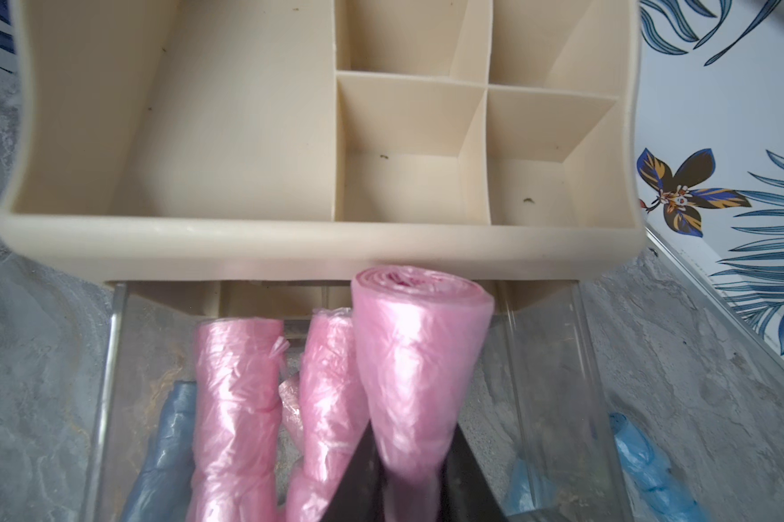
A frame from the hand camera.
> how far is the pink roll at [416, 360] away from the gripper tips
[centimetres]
3.7
